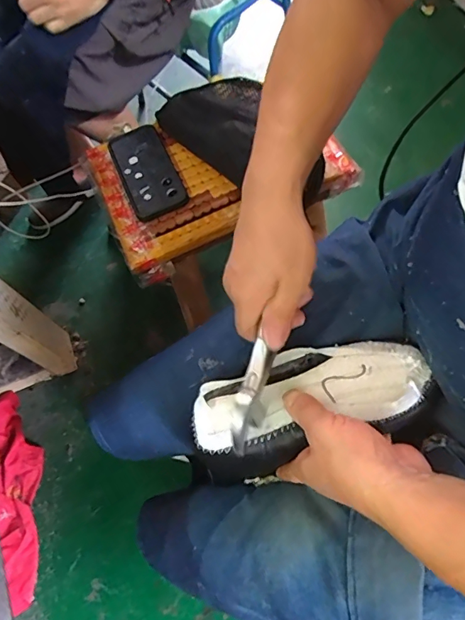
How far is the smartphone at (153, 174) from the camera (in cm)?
66.5
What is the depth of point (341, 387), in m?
0.34
